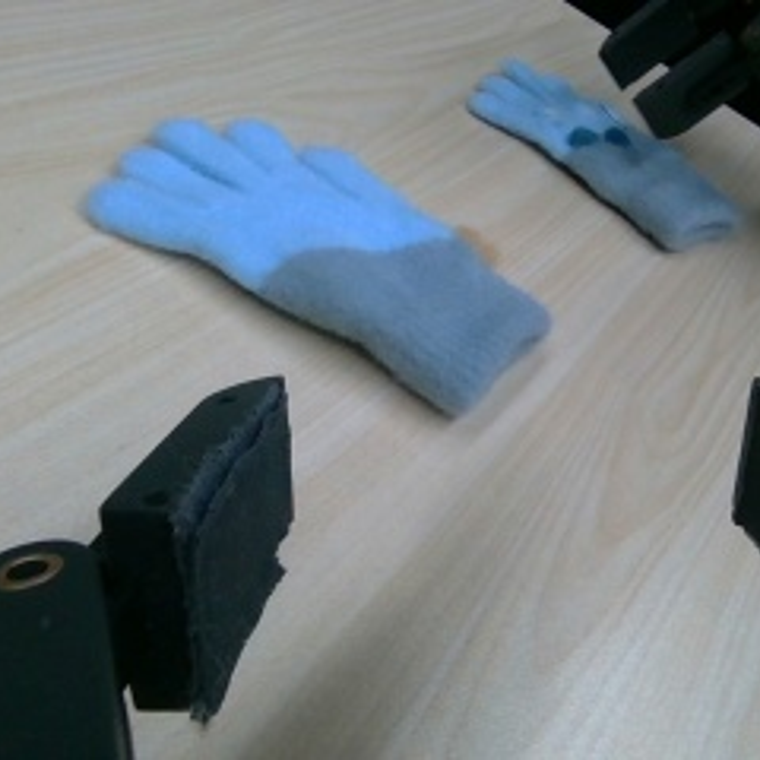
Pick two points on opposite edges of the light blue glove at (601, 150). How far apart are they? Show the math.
Real size: about 13.3 cm
Edge pixels: (494, 74), (724, 237)
Apparent size = sqrt((724 - 494)^2 + (237 - 74)^2) = 282 px
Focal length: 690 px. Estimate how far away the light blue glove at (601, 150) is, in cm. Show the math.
Depth = focal length * real size / apparent size = 690 * 13.3 / 282 = 32.5 cm
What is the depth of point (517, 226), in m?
0.264
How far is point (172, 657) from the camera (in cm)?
6.8
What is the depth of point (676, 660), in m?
0.166
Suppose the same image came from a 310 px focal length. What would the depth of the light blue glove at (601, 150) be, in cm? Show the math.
Depth = focal length * real size / apparent size = 310 * 13.3 / 282 = 14.6 cm
